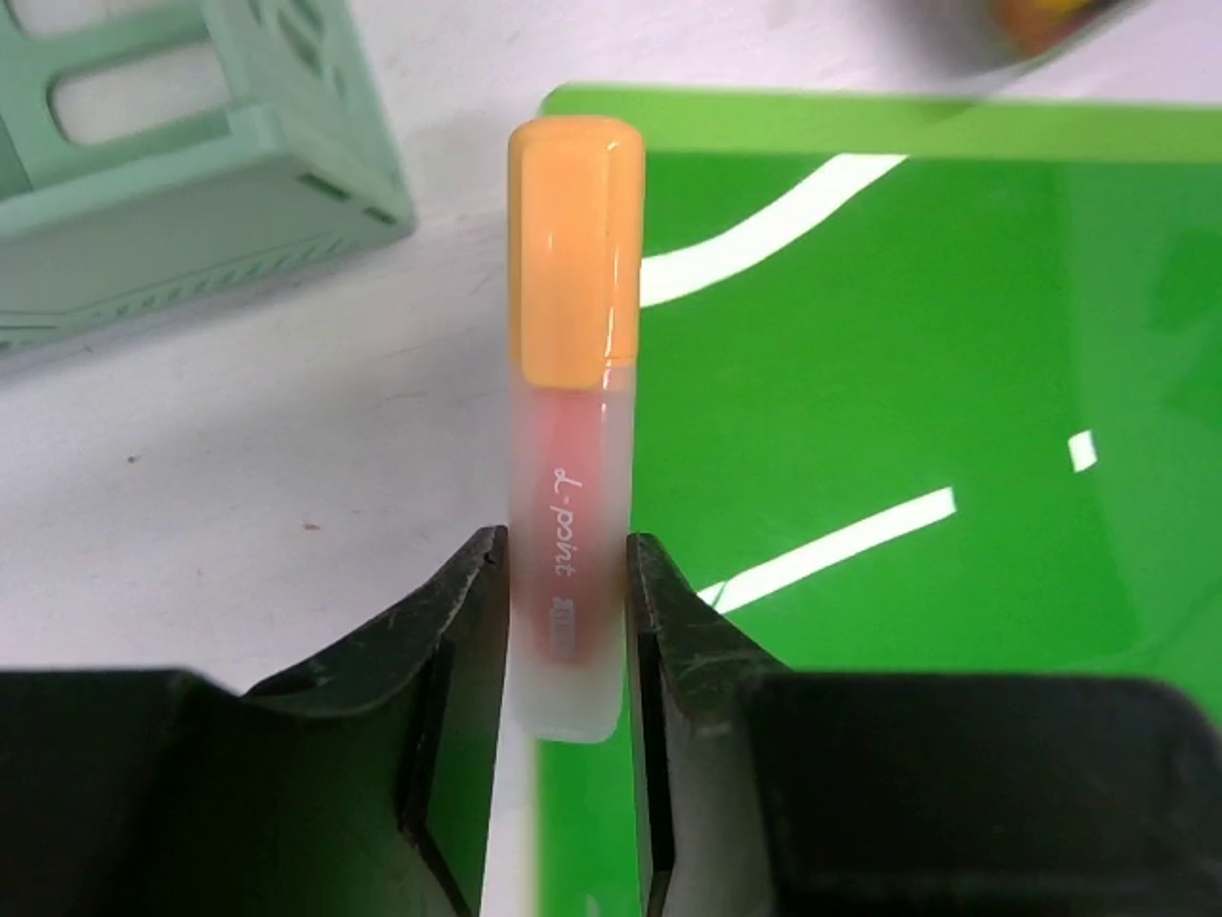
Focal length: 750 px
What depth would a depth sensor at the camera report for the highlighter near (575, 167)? about 12.4 centimeters
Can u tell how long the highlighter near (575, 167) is about 11.6 centimeters
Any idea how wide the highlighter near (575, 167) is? about 2.2 centimeters
